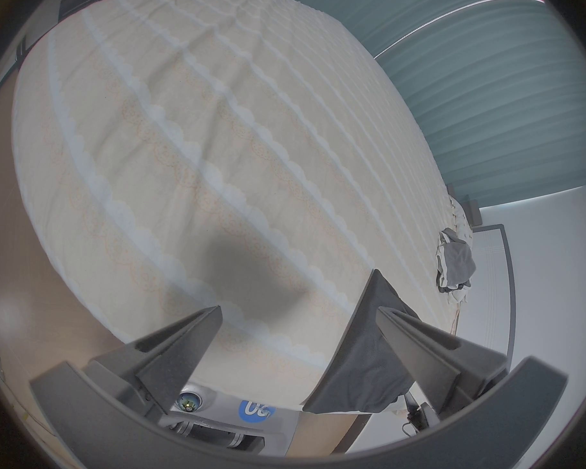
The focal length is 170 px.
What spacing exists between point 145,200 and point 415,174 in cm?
65.8

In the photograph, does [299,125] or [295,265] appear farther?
[299,125]

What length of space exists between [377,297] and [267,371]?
0.580ft

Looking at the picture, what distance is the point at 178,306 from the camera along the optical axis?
104mm

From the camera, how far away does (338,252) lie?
0.663 feet

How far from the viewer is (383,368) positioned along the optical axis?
0.212 meters

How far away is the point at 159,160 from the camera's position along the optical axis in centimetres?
10.5

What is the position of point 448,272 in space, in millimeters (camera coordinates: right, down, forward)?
(574, 147, 467)

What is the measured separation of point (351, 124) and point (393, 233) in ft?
0.732

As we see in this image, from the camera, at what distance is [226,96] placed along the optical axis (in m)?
0.141

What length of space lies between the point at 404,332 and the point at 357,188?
22.1 centimetres

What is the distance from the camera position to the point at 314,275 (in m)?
0.177

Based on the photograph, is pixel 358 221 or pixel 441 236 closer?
pixel 358 221

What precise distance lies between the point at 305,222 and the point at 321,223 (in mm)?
24

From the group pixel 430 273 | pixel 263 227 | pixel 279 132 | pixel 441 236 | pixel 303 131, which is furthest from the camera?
pixel 441 236

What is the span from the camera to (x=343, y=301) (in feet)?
0.645

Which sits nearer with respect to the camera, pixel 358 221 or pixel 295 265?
pixel 295 265

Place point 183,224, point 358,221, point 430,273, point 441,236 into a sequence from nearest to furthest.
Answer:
point 183,224
point 358,221
point 430,273
point 441,236

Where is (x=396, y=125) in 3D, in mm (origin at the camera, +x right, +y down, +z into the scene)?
(353, -372, 449)

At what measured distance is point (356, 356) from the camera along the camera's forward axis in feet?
0.592

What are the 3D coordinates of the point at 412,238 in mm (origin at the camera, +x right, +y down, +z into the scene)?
(296, 12, 358)

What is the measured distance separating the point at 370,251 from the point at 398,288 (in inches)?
5.03

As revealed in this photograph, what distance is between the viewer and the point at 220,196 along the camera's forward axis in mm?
132
